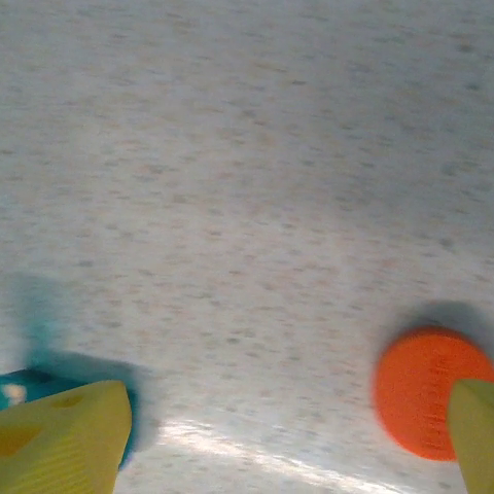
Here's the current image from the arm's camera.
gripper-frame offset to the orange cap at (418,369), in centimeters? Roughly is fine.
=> Go 5 cm right, 4 cm down and 6 cm forward.
